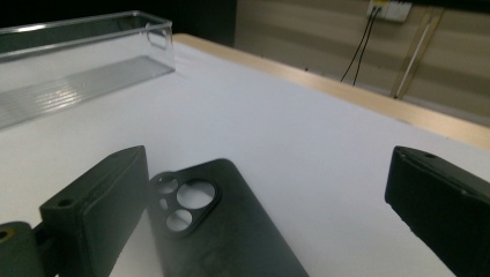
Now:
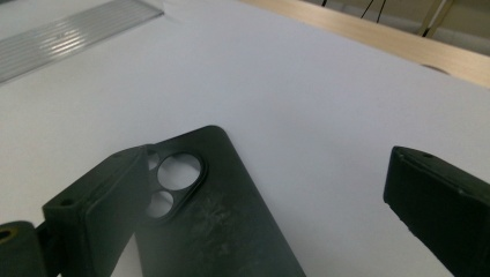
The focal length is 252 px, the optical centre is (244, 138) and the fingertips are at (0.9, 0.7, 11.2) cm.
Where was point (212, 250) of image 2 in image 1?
[227, 258]
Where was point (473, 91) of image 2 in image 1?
[435, 139]
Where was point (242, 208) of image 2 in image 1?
[252, 224]
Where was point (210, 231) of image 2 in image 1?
[226, 242]
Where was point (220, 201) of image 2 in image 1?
[232, 218]
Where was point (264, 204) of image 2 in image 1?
[271, 221]
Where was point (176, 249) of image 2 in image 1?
[196, 258]
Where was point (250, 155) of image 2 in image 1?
[256, 184]
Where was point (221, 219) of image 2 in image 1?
[235, 233]
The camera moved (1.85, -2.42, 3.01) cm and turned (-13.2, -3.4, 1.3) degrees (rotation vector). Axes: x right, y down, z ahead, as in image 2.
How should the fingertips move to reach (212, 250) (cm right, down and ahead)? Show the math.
Match in image 1: (227, 258)
Lens distortion: small
Without the rotation = (227, 258) rotated by (13.2, 3.4, -1.3) degrees = (245, 193)
Disparity in y = 193 - 250 = -57 px
Pixels from centre = 193 - 138 = 55 px
Depth = (focal length × move down - pixels from centre × move ahead) / disparity = (252 × (-2.42) - 55 × 3.01) / (-57) = (-609.84 - 165.55) / (-57) = -775.39 / (-57) = 13.6 cm
Right of the camera = (x - centre x) × depth / focal length = (212 - 244) × 13.6 / 252 = -1.7 cm
Down from the camera = (y - centre y) × depth / focal length = (250 - 138) × 13.6 / 252 = 6.0 cm
From the fingertips = (right, down, depth) - fingertips = (-1.7, 6.0, 13.6) - (0.9, 0.7, 11.2) = (-2.6, 5.3, 2.4) cm
Would the fingertips close on that exact spot? no
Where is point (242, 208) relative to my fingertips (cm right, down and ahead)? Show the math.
Match in image 1: (252, 224)
Lens distortion: small
Without the rotation = (252, 224) rotated by (13.2, 3.4, -1.3) degrees = (268, 163)
Disparity in y = 163 - 208 = -45 px
Pixels from centre = 163 - 138 = 25 px
Depth = (focal length × move down - pixels from centre × move ahead) / disparity = (252 × (-2.42) - 25 × 3.01) / (-45) = (-609.84 - 75.25) / (-45) = -685.09 / (-45) = 15.2 cm
Right of the camera = (x - centre x) × depth / focal length = (242 - 244) × 15.2 / 252 = -0.1 cm
Down from the camera = (y - centre y) × depth / focal length = (208 - 138) × 15.2 / 252 = 4.2 cm
From the fingertips = (right, down, depth) - fingertips = (-0.1, 4.2, 15.2) - (0.9, 0.7, 11.2) = (-1.0, 3.5, 4.0) cm
Would the fingertips close on that exact spot? no
